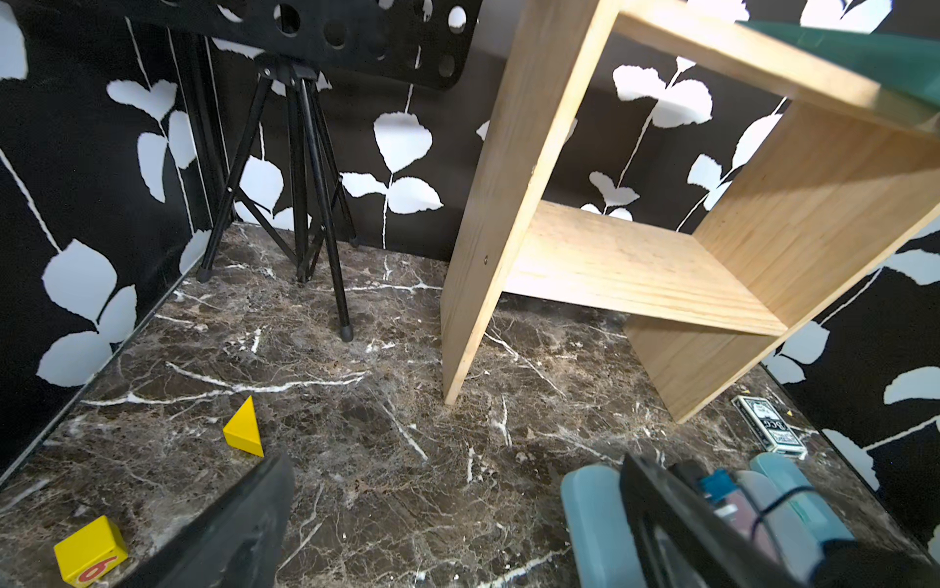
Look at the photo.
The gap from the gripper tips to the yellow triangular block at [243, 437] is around 33.7 cm.
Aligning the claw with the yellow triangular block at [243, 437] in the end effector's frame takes 22.0 cm to the left and 19.0 cm down.
